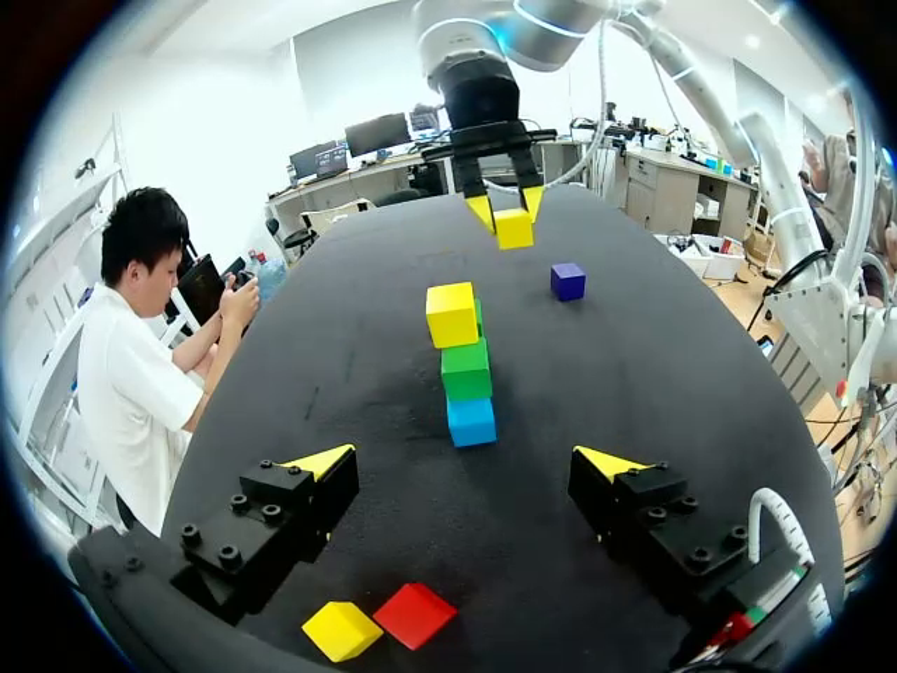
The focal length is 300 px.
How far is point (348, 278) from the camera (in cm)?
43.2
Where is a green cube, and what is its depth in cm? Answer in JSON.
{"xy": [466, 375], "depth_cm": 18.5}
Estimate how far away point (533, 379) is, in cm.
24.3
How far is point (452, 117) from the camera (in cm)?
21.1
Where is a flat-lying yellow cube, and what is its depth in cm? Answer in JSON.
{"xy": [512, 223], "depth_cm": 24.0}
